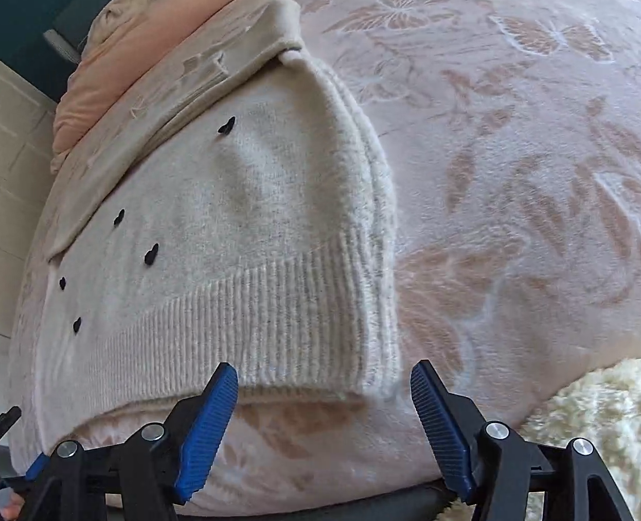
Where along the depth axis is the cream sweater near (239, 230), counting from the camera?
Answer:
~18.6 cm
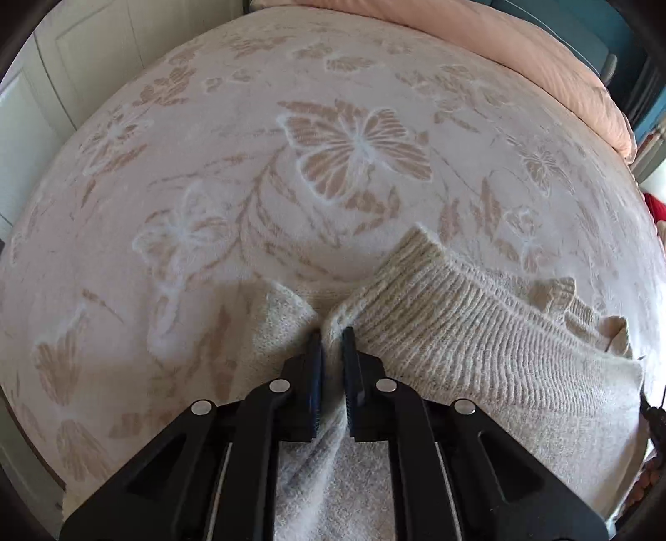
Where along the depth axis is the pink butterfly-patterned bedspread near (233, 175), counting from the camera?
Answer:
~15.8 cm
